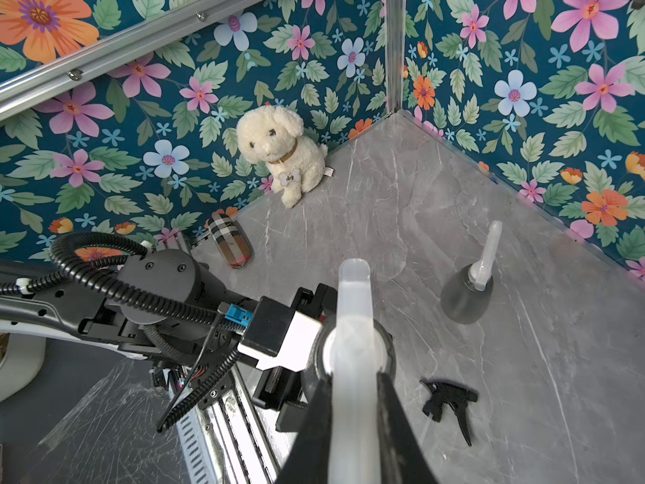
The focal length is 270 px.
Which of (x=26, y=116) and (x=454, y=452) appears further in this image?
(x=26, y=116)

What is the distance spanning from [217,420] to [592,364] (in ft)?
2.197

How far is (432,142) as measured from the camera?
736 mm

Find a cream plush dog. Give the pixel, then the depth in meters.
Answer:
[278, 150], 0.615 meters

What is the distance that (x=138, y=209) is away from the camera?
66.4 cm

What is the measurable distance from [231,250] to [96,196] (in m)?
0.278

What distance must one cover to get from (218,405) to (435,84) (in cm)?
83.8

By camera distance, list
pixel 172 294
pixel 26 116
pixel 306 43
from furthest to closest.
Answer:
pixel 306 43 > pixel 26 116 > pixel 172 294

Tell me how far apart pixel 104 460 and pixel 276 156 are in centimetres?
63.0

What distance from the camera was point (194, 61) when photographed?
529 millimetres

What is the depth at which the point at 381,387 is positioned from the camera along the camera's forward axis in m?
0.087

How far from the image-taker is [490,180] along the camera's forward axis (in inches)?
25.28

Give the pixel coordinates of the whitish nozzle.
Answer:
(352,328)

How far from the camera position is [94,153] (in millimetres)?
549

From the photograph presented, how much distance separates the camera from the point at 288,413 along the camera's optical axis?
23.4 cm

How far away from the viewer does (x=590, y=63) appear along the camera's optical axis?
38.6 cm

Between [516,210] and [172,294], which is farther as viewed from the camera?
[516,210]

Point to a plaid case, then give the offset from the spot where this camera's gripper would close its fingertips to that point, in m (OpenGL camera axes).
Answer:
(231, 245), offset (-0.222, 0.041, -0.576)

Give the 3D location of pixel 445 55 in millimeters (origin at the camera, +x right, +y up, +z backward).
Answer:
(290, 408, -606)

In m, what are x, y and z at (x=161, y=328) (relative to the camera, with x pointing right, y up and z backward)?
(-0.129, -0.065, -0.235)
